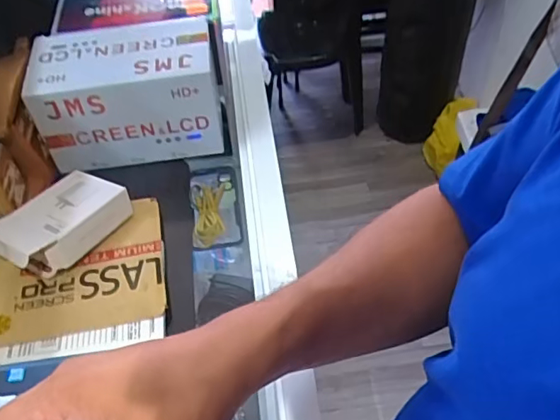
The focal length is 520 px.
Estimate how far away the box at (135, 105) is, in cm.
53.3
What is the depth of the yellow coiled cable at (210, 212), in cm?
81.4
